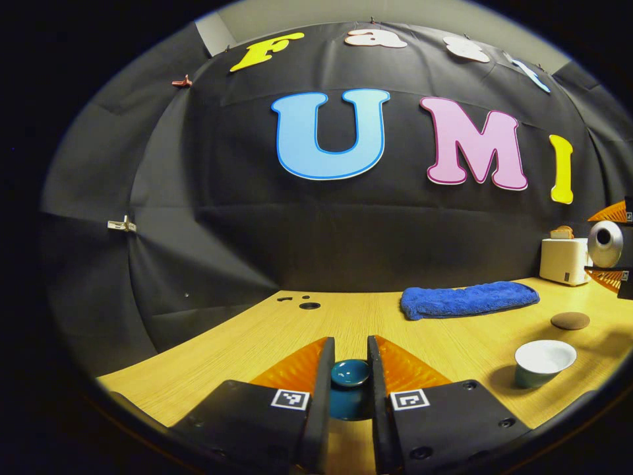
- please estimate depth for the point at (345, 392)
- 8 centimetres.
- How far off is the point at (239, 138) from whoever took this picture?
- 54 centimetres.
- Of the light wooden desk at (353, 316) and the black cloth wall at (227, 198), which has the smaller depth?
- The light wooden desk.
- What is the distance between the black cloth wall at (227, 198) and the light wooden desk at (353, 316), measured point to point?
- 50 centimetres.
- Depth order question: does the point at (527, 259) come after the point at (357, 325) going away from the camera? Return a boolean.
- True
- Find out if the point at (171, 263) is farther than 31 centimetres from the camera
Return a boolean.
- True
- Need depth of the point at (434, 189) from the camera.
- 49 centimetres.
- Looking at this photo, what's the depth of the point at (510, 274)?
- 47 centimetres.
